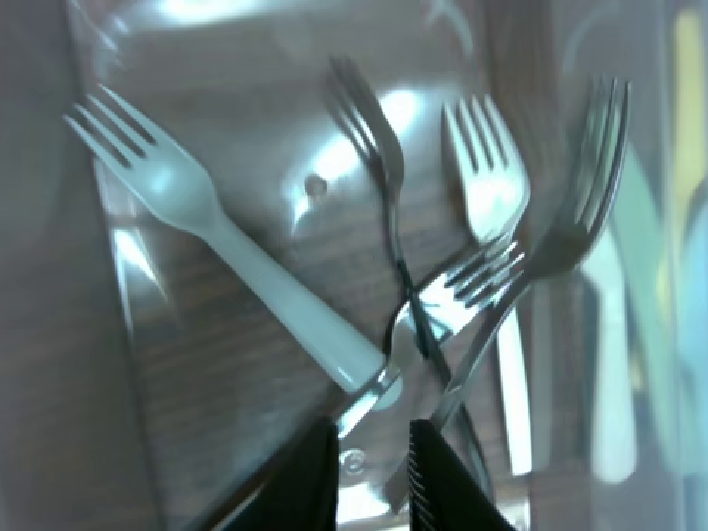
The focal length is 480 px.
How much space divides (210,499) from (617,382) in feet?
0.629

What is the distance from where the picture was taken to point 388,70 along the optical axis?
0.652ft

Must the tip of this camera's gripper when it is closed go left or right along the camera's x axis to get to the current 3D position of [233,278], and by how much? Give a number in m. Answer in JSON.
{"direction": "left", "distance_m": 0.052}

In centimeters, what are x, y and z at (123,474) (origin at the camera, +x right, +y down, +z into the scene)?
(-9.4, 8.6, 19.9)

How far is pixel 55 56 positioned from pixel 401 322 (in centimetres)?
17.0

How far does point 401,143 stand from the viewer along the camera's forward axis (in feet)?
0.665

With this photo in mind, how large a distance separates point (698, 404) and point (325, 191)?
216 millimetres

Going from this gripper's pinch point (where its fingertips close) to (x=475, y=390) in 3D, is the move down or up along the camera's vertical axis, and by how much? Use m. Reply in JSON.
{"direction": "down", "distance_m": 0.024}

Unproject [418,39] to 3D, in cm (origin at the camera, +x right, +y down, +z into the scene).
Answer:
(2.7, -9.5, 19.9)

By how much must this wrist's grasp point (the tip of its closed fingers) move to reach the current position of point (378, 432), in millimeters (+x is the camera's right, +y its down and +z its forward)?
(8, 41, 119)

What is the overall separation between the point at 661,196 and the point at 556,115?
6.3cm

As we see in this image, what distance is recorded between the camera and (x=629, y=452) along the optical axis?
228mm

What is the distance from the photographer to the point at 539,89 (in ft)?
0.686

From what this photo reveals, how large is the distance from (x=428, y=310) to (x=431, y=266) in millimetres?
20

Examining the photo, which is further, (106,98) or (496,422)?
(496,422)

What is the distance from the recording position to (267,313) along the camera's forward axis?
20.2 centimetres

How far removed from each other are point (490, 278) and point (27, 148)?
0.193 metres

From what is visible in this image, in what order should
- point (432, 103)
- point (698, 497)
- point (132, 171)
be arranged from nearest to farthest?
point (132, 171), point (432, 103), point (698, 497)

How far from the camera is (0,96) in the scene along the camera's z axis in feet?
0.591

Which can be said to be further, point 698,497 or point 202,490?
point 698,497

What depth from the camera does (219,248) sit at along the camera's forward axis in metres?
0.192

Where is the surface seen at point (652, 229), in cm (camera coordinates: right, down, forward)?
(13.9, -1.7, 21.6)

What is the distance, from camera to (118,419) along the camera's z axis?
0.197 meters

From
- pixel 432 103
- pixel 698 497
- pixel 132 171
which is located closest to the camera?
pixel 132 171

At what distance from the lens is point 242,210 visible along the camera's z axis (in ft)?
0.643

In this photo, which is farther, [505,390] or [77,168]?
[505,390]

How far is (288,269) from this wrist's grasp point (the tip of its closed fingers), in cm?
11.5
